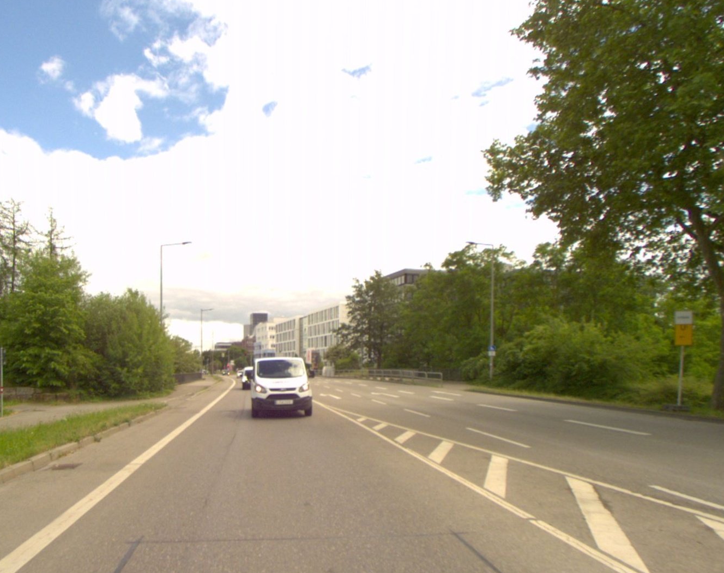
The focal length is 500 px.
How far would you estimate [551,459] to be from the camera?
916cm

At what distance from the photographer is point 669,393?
24.7 meters

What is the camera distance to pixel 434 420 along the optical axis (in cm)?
1552

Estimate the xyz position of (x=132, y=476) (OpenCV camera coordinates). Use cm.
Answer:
(-365, 297, 700)

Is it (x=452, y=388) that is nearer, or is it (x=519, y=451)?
(x=519, y=451)

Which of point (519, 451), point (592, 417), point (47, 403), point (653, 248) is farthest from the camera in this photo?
point (47, 403)

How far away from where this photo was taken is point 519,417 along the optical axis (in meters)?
16.8

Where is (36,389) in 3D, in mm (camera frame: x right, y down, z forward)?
(-17933, 5429, 23924)

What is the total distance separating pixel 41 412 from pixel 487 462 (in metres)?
21.3

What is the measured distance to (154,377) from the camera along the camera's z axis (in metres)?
29.6

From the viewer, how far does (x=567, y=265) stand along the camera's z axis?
41752mm

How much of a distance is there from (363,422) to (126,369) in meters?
18.2

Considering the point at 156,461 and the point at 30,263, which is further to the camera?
the point at 30,263

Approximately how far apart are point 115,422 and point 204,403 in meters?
11.5

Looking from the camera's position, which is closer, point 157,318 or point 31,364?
point 31,364

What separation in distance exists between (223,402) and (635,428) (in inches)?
670

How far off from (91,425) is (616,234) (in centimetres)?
1865

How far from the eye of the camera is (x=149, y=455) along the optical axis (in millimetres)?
8838

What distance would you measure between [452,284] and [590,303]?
32.8ft

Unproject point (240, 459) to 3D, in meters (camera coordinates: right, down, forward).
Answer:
(-2.25, 3.18, 8.63)

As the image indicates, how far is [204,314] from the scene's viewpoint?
226 ft

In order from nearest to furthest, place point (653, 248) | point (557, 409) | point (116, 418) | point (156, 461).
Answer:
point (156, 461), point (116, 418), point (557, 409), point (653, 248)

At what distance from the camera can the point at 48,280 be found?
2658 centimetres
